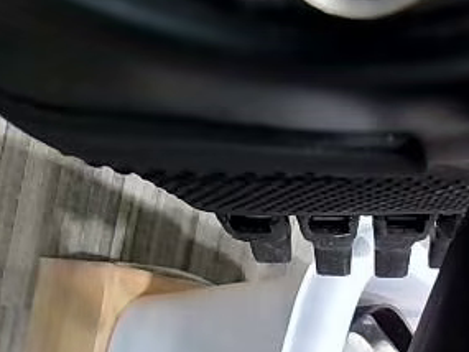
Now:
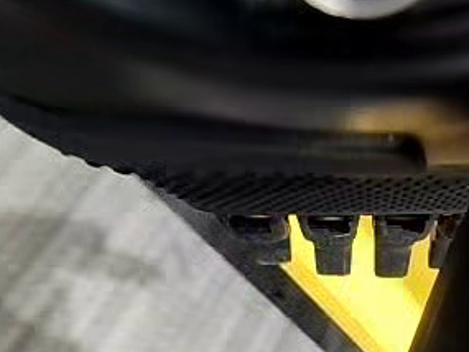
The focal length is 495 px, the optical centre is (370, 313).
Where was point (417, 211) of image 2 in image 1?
on the gripper
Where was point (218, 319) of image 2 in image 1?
hidden
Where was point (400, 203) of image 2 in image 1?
on the gripper
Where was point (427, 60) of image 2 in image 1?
on the gripper
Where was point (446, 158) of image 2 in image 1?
on the gripper
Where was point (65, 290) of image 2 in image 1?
out of view
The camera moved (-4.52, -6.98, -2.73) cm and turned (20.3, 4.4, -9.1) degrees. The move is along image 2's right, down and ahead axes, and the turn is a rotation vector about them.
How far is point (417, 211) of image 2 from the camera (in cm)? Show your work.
Same point in image 1: it moves with the camera, so can't triangulate
Depth ≈ 8.2 cm
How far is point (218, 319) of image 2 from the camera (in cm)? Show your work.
Same point in image 1: hidden, so can't triangulate
Depth ≈ 67.5 cm
